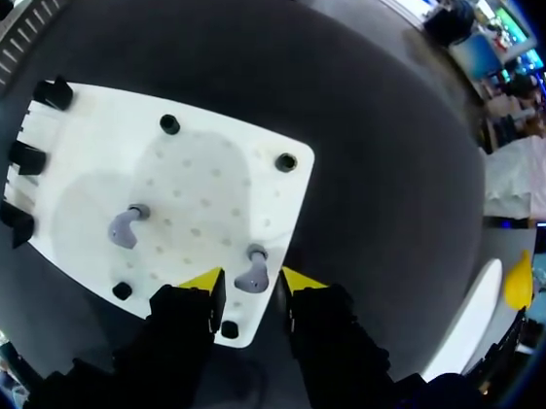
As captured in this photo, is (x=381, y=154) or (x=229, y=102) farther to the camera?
(x=381, y=154)

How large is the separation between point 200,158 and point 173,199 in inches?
1.21

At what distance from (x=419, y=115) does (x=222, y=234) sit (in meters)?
0.230

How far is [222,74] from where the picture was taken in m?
0.129

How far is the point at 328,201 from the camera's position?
14.5 centimetres

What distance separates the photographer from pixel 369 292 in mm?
153

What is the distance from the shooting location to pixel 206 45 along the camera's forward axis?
12.6 centimetres

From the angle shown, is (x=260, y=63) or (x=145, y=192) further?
(x=260, y=63)

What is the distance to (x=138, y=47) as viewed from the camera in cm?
11.2

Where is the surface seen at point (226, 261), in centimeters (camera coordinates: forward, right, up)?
(12.5, -2.9, -3.7)

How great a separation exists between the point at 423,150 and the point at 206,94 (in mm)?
210

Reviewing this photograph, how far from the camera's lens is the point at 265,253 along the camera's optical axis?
0.128m

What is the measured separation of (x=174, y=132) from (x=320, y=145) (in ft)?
0.335

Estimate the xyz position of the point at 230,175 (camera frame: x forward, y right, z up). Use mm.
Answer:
(125, -26, 18)

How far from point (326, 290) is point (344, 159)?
9.6cm

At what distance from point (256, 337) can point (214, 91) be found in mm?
186

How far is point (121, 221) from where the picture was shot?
89 mm

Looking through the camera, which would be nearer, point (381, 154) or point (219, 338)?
point (219, 338)

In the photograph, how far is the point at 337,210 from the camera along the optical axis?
5.75 inches

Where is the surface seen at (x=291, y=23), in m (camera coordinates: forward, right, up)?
(0.141, 0.022, 0.174)

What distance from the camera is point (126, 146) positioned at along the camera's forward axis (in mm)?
111
